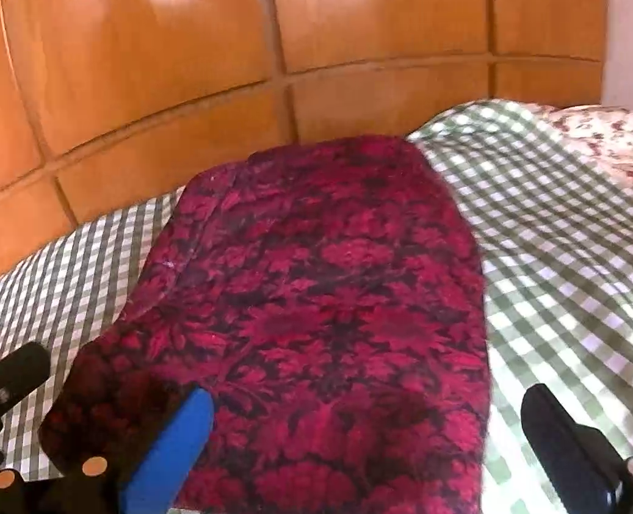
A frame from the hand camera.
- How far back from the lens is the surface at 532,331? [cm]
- 25.7cm
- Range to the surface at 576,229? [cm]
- 35.5cm
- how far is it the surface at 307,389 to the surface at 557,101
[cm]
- 89.5cm
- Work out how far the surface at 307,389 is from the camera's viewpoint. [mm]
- 137mm
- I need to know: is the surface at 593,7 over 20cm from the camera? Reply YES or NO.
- YES
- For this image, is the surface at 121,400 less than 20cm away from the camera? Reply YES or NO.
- YES
